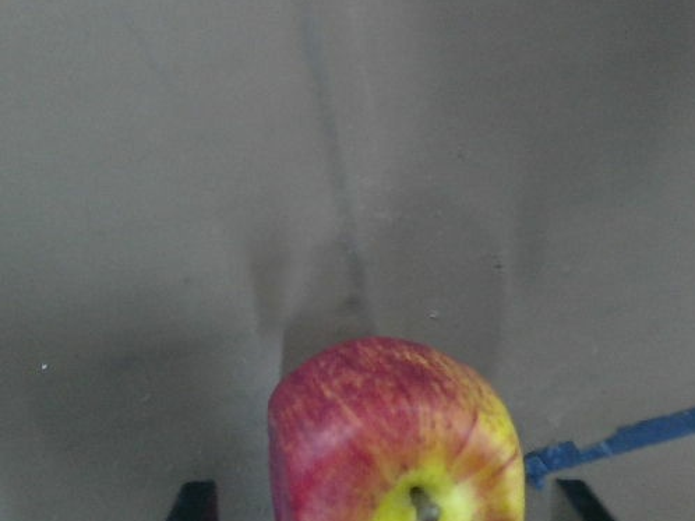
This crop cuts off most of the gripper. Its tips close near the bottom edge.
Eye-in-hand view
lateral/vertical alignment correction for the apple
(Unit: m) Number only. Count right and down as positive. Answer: [0.001, -0.013]
